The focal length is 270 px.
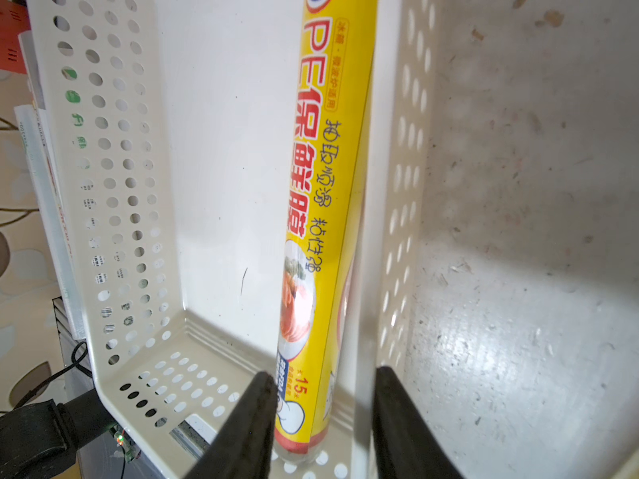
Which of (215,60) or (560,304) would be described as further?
(215,60)

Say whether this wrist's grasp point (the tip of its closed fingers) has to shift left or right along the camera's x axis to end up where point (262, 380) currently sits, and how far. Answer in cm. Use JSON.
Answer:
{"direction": "left", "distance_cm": 1.9}

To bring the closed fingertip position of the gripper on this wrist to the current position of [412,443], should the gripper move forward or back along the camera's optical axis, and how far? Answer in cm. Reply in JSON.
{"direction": "back", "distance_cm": 2.9}

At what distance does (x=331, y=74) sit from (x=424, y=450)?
111mm

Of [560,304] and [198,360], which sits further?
[198,360]

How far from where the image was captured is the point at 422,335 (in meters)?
0.15

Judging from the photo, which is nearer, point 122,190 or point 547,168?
point 547,168

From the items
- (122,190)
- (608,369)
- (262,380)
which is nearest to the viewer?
(262,380)

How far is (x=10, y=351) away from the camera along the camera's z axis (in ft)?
1.87

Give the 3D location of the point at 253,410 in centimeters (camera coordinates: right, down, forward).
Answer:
(-1.9, 4.7, 8.0)

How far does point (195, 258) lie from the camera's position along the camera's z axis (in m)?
0.25

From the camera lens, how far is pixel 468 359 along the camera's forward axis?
0.14 metres

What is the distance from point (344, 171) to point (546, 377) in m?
0.13

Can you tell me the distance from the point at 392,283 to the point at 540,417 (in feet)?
0.33

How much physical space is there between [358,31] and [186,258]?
0.765ft

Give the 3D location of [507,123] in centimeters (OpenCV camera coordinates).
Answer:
(8.1, -4.7, 11.7)

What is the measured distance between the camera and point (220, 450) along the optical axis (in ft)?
0.22

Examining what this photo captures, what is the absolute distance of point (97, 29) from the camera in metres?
0.20

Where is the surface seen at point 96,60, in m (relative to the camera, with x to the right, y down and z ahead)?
(-0.171, -0.127, 0.201)

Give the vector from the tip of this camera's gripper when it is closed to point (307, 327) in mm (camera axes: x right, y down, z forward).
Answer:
(-5, -10, 32)

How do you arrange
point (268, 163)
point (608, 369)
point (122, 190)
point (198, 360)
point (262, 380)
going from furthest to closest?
point (198, 360) → point (122, 190) → point (268, 163) → point (608, 369) → point (262, 380)

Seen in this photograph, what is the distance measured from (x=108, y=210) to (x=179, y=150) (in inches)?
2.90

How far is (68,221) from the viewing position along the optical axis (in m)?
0.20

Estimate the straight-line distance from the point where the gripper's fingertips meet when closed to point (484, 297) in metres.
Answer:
0.09

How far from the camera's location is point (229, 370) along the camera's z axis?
0.804ft

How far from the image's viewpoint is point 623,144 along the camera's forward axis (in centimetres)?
10.0

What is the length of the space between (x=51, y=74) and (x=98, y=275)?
0.459 ft
